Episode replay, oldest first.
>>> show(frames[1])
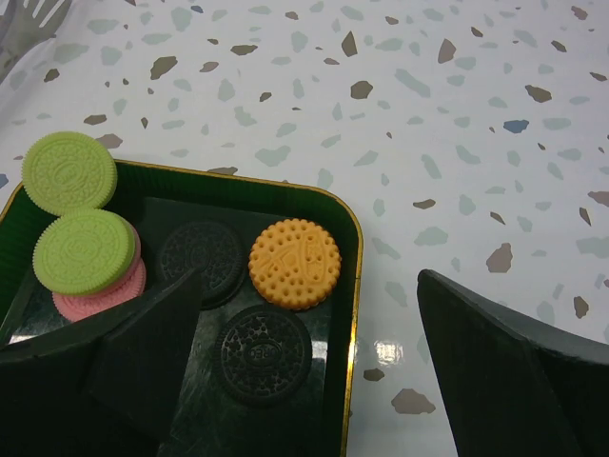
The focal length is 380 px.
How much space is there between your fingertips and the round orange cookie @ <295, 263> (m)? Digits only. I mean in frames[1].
0.042
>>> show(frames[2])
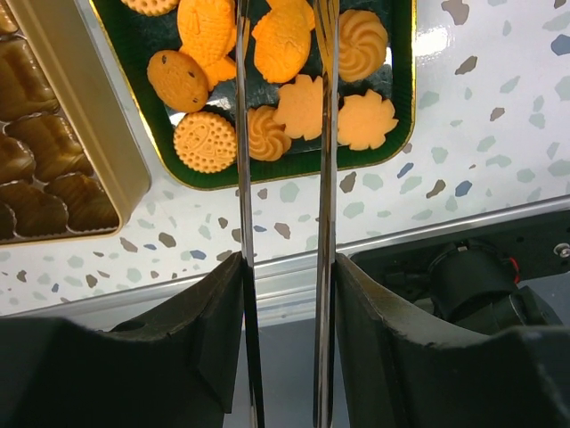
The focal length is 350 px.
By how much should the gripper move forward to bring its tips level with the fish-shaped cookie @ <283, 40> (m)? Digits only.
0.135
